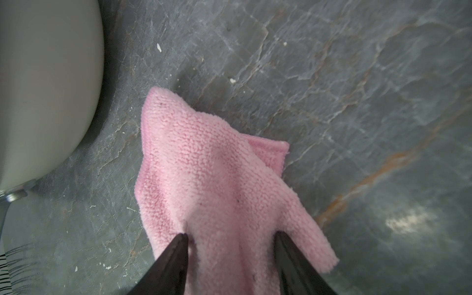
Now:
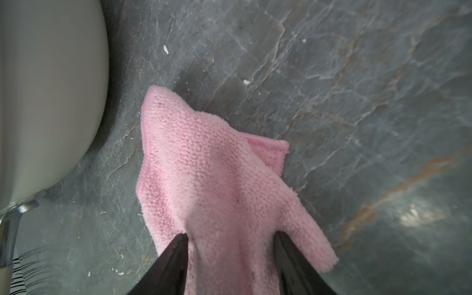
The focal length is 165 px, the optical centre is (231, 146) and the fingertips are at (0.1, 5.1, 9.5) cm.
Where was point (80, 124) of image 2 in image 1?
[72, 116]
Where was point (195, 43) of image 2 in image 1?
[187, 42]
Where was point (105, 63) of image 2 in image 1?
[100, 59]
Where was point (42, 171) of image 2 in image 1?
[31, 161]
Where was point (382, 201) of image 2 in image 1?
[351, 194]
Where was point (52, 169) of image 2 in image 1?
[42, 160]
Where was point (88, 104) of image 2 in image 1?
[81, 97]
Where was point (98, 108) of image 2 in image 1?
[91, 102]
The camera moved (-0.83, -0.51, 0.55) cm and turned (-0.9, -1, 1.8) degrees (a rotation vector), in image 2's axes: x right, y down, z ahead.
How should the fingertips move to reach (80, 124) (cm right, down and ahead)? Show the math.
In image 1: (72, 116)
Lens distortion: small
Without the rotation = (72, 116) rotated by (0.9, 1, -1.8) degrees = (76, 119)
Disparity in y = 119 − 124 = -5 px, too small to triangulate
Depth ≈ 14.4 cm
Right of the camera = (x − centre x) × depth / focal length = (80 − 231) × 14.4 / 165 = -13.2 cm
Down from the camera = (y − centre y) × depth / focal length = (124 − 146) × 14.4 / 165 = -1.9 cm
From the fingertips = (right, down, depth) − fingertips = (-13.2, -1.9, 14.4) − (0.1, 5.1, 9.5) = (-13.3, -7.0, 4.9) cm
Is that point where the fingertips would close? no
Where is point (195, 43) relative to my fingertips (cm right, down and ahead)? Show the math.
In image 1: (187, 42)
Lens distortion: small
Without the rotation = (187, 42) rotated by (0.9, 1, -1.8) degrees = (186, 40)
Disparity in x = 186 − 195 = -9 px, too small to triangulate
Depth ≈ 12.5 cm
Right of the camera ≈ -2.7 cm
Down from the camera ≈ -7.3 cm
From the fingertips = (right, down, depth) − fingertips = (-2.7, -7.3, 12.5) − (0.1, 5.1, 9.5) = (-2.8, -12.4, 3.0) cm
Is that point where the fingertips would close? no
